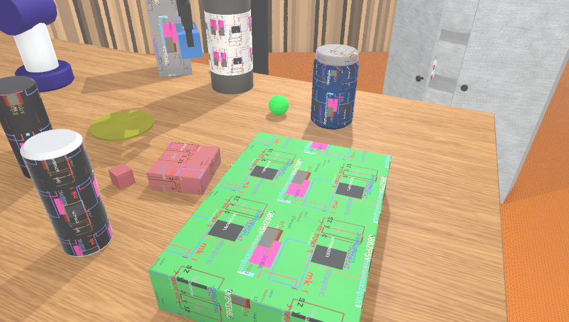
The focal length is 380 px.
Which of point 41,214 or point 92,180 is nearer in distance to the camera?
point 92,180

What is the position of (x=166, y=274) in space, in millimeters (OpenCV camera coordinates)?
(-101, 98, 332)

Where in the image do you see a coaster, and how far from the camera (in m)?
(121, 125), 0.659 m

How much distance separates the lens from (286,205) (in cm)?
40.9

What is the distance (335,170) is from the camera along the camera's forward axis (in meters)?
0.463

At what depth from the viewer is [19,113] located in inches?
18.84

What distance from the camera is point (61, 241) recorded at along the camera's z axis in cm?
40.7

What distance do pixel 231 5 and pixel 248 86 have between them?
16.5 centimetres

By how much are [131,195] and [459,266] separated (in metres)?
0.408

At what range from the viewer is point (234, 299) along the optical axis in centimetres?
31.7

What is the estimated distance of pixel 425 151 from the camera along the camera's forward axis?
609mm

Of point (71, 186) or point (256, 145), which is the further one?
point (256, 145)

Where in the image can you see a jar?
(334, 86)

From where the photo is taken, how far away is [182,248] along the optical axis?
35.6 centimetres

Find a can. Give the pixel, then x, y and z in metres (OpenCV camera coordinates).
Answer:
(68, 190), at (-0.207, 0.029, 0.370)

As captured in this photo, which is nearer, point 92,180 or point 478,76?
point 92,180

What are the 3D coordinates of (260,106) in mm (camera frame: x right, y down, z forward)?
(-47, -103, 735)

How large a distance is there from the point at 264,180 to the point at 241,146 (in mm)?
181

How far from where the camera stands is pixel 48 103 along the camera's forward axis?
0.736 m

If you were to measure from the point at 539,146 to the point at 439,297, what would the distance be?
7.773ft

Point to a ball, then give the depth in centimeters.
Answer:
(278,104), 68.1 centimeters
